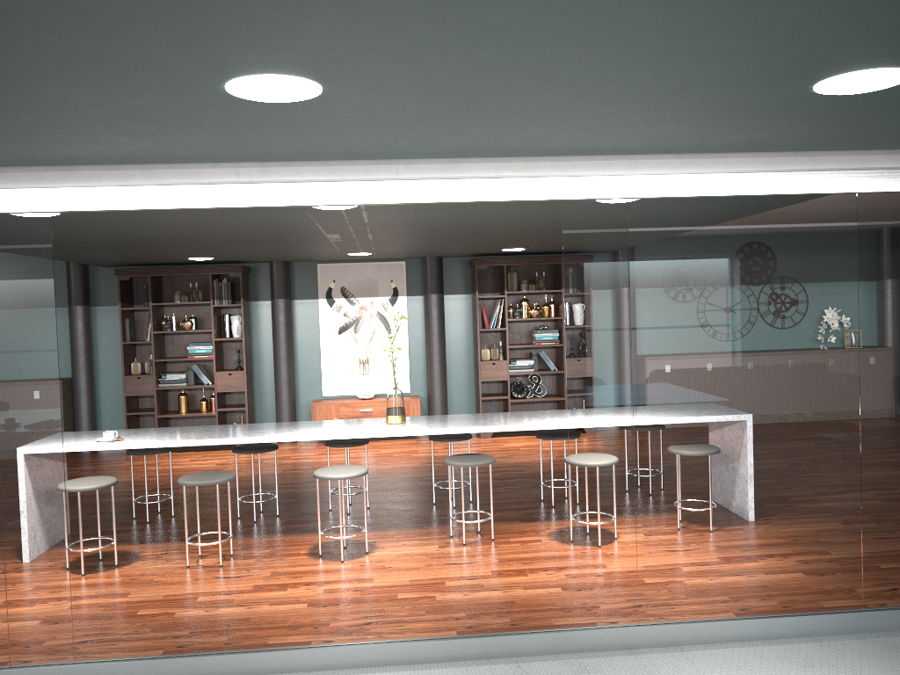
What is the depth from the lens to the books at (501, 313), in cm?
876.5
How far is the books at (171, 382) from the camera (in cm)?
849.7
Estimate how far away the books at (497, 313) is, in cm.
876.4
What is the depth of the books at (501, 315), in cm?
876.2
